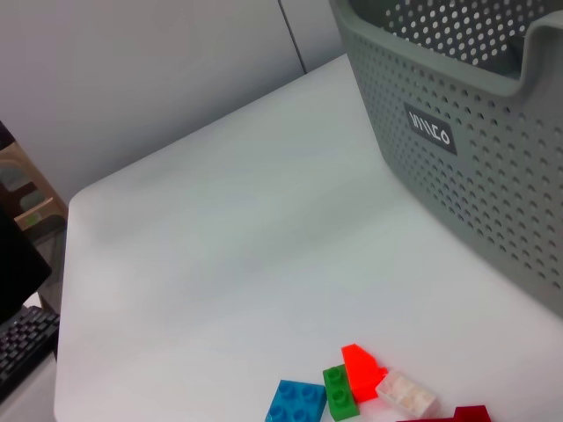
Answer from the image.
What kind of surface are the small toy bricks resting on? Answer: They are resting on a plain, smooth white tabletop.
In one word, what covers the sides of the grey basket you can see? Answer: Holes
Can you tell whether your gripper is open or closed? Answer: No, it can't be clearly seen
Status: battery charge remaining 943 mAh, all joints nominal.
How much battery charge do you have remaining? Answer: I have 943 mAh of battery charge remaining.
Which one is deeper in the image, point 178,281 or point 406,382? Answer: point 178,281
Give me the depth of point 128,175. I need it in mm. No need to be exact. Answer: 701 mm
Distance of the plain white table at 219,255 from the lens in mm? No need to be exact. Answer: 488 mm
